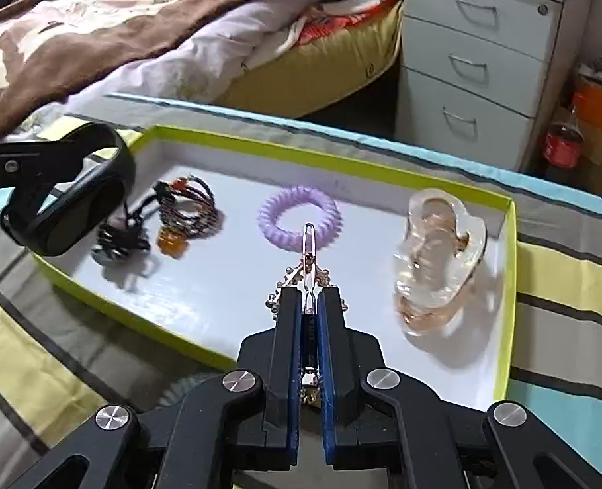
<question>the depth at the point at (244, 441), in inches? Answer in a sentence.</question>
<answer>Seen from the camera, the point at (244, 441) lies at a depth of 2.6 inches.</answer>
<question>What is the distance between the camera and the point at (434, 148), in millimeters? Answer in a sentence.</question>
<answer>Measured from the camera, the point at (434, 148) is 1049 millimeters away.</answer>
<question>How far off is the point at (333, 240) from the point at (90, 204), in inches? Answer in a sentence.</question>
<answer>The segment joining the point at (90, 204) and the point at (333, 240) has a length of 6.2 inches.</answer>
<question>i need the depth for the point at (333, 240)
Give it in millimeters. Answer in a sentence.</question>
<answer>The distance between the lens and the point at (333, 240) is 260 millimeters.</answer>
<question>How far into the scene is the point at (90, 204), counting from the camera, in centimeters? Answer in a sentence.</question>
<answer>In camera coordinates, the point at (90, 204) has a depth of 13.8 centimeters.</answer>
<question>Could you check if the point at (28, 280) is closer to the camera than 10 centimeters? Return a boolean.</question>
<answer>False</answer>
